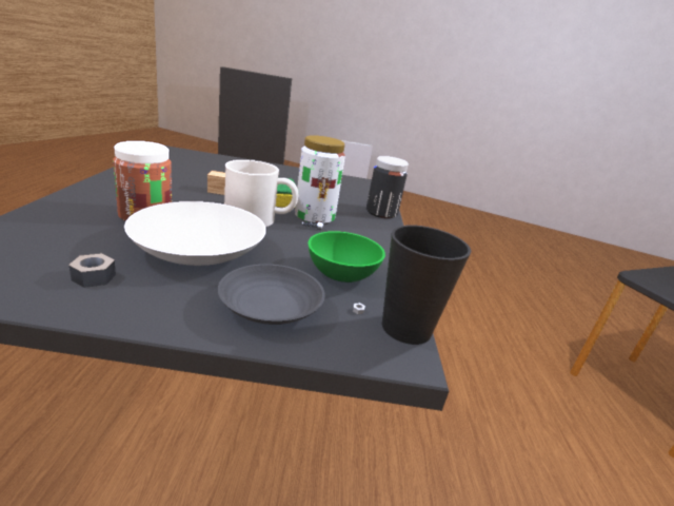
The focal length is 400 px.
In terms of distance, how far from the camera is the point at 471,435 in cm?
126.2

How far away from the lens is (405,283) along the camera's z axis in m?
0.411

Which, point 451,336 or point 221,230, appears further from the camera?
point 451,336

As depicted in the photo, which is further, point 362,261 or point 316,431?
point 316,431

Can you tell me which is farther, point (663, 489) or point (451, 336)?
point (451, 336)

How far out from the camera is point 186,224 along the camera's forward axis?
0.606 m

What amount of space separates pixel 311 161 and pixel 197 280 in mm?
282

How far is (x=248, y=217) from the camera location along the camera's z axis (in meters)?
0.612

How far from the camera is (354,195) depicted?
903mm

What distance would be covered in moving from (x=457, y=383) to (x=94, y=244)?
129.7cm

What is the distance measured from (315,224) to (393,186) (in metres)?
0.170

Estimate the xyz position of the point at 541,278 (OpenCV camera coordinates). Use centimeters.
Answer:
(121.6, 15.3, 240.5)

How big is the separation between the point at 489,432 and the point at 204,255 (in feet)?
3.855

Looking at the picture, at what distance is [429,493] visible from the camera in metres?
1.067

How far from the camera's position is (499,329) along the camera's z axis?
1837 millimetres

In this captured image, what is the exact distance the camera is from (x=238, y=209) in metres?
0.622

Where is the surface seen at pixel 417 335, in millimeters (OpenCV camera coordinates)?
(87, 90, 439)
